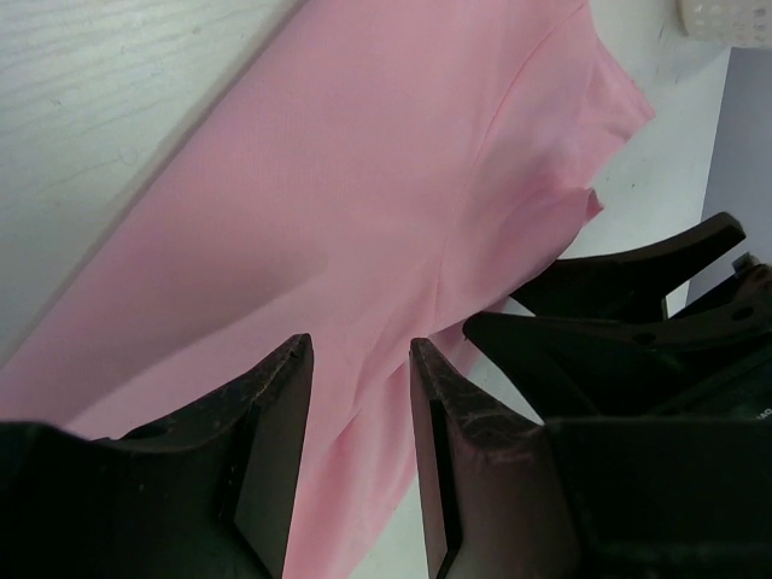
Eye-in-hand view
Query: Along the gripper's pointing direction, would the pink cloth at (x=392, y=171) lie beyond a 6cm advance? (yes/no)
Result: Yes.
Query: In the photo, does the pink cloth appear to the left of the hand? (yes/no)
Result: No.
